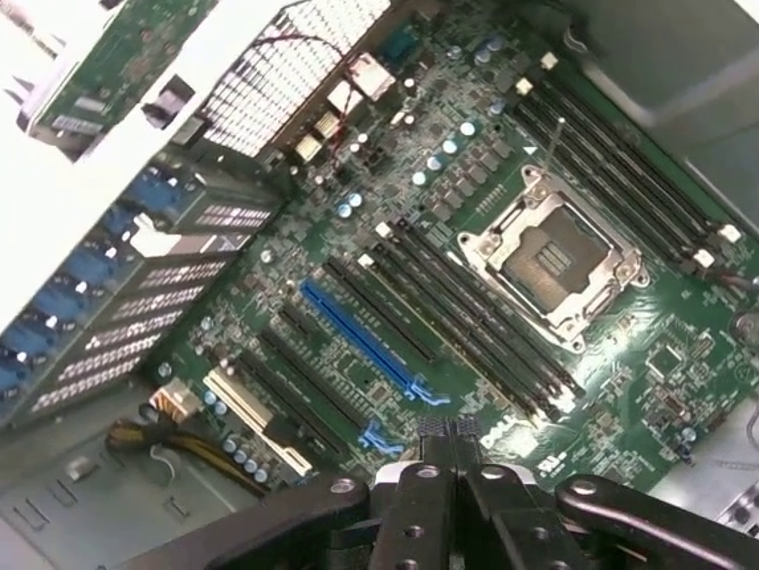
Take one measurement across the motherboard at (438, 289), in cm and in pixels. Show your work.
Actual span ≈ 30.2 cm
Edges: (293, 155), (652, 486)
Span in the image = √((652 - 293)² + (486 - 155)²) = 488 px
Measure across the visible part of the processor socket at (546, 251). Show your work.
Actual span ≈ 8.4 cm
Edges: (503, 211), (606, 307)
Span in the image = √((606 - 503)² + (307 - 211)²) = 141 px
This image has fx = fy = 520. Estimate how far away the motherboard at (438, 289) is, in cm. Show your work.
Distance = focal length · actual span / span in the image = 520 · 30.2 / 488 = 32.2 cm
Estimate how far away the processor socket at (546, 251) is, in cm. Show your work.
Distance = focal length · actual span / span in the image = 520 · 8.4 / 141 = 31.0 cm
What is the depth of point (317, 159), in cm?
32.2
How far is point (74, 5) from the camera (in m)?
0.337
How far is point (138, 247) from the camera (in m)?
0.222
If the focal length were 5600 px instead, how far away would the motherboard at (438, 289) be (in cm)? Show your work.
Distance = focal length · actual span / span in the image = 5600 · 30.2 / 488 = 346.6 cm
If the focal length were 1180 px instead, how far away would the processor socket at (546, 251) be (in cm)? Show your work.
Distance = focal length · actual span / span in the image = 1180 · 8.4 / 141 = 70.3 cm
